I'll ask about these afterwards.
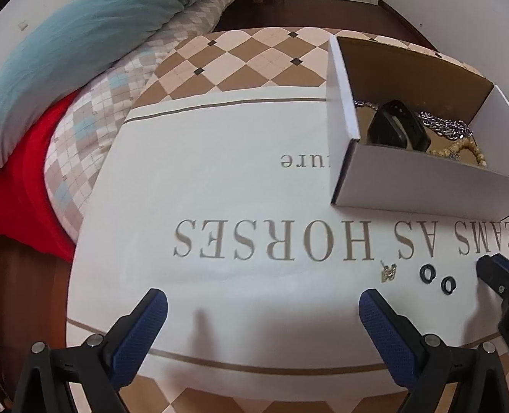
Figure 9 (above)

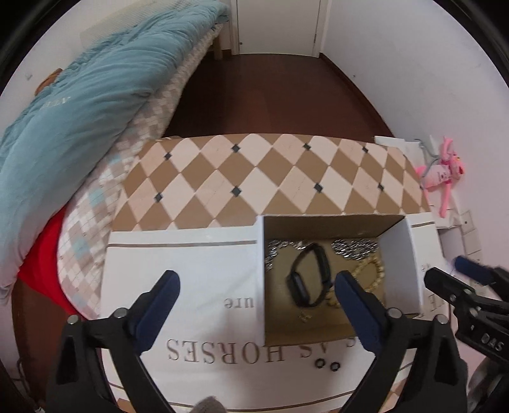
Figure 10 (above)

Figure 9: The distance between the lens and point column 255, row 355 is 127 mm.
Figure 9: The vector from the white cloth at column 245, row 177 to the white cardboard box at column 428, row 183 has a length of 131 mm.
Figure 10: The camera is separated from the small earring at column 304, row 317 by 204 mm.
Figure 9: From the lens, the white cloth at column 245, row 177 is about 182 mm away.
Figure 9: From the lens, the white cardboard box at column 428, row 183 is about 110 mm away.
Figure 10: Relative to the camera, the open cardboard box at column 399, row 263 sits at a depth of 190 mm.
